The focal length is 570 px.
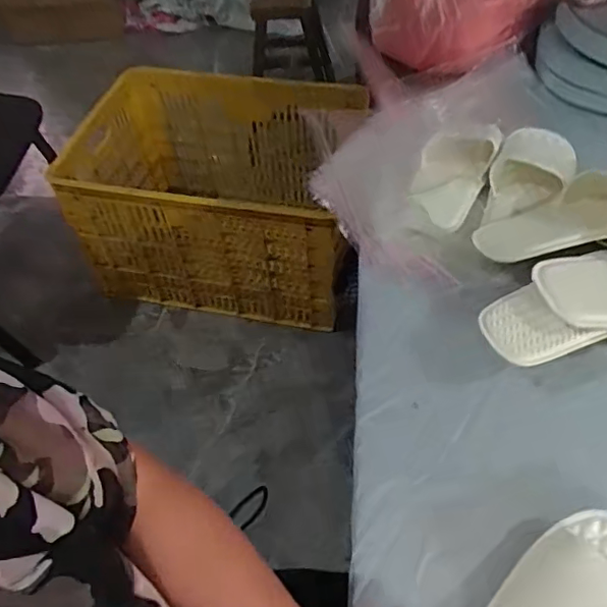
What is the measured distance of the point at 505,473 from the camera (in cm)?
50.6

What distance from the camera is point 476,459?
0.52 m

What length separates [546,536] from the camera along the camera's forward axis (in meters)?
0.46

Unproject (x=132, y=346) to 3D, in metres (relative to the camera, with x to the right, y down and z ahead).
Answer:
(-0.428, 0.109, 1.441)

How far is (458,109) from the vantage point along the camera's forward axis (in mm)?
848

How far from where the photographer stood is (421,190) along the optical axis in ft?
2.19

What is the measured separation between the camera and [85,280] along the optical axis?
1.58 meters

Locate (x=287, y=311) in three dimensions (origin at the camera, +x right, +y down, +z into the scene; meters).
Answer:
(-0.039, 0.019, 1.419)

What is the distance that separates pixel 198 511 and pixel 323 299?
0.95 meters

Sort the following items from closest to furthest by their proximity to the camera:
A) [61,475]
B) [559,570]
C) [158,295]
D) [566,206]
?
[61,475]
[559,570]
[566,206]
[158,295]

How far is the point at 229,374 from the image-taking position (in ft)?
4.51

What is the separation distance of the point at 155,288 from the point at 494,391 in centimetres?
107.1

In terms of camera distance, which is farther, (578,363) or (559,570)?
(578,363)

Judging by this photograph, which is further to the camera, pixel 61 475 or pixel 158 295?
pixel 158 295

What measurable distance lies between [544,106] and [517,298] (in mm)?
372

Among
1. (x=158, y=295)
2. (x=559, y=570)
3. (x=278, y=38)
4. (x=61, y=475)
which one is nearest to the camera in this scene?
(x=61, y=475)

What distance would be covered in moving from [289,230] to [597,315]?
74.4 cm

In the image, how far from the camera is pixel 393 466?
1.715 ft

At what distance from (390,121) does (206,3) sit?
1.67 metres

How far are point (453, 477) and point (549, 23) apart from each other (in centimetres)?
71.0

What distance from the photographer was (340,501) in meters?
1.10

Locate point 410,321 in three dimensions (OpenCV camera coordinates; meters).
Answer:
(0.122, 0.020, 0.649)
